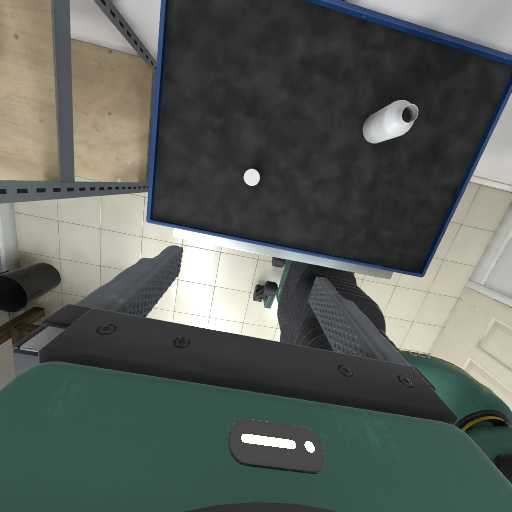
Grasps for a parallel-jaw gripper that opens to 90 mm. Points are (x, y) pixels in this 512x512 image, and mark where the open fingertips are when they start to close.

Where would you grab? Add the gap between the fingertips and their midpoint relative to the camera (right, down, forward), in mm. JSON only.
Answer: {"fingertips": [[390, 96], [399, 143]], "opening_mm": 77, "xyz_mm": [244, -238, 390]}

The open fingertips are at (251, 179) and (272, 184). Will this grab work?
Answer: No

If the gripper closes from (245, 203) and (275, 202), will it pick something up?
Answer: No

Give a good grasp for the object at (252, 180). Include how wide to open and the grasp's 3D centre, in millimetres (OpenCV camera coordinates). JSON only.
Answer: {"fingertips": [[240, 170], [262, 184]], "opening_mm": 54, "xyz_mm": [-9, -168, 476]}

